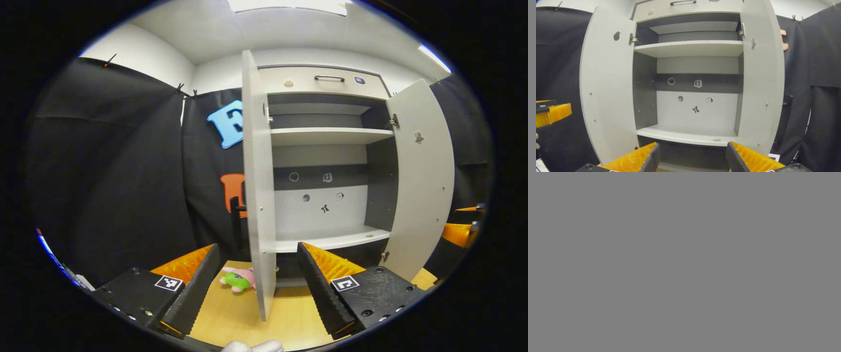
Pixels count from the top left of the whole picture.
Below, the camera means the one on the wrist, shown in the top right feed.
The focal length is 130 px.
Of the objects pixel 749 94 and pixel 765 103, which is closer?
pixel 765 103

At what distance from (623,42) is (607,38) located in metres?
0.090

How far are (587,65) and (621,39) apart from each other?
207mm

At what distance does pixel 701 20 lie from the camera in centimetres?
54.7

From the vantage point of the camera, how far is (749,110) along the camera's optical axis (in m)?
0.345

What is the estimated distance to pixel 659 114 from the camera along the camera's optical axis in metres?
0.830

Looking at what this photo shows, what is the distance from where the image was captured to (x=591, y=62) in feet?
1.068

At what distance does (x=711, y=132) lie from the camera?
669 mm

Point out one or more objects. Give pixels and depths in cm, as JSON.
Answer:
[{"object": "shelves", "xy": [690, 47], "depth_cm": 51.9}]

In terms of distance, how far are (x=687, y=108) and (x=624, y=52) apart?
518 millimetres

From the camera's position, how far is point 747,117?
1.205ft

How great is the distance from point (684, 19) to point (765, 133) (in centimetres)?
58.5

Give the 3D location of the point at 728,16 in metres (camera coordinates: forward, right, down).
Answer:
(0.465, 0.169, -0.344)

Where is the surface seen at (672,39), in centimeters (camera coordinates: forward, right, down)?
(76.3, -9.9, -33.7)

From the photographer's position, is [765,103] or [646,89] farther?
[646,89]

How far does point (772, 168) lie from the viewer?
0.226 ft

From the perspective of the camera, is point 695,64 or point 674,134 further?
point 695,64

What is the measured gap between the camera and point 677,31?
28.54 inches
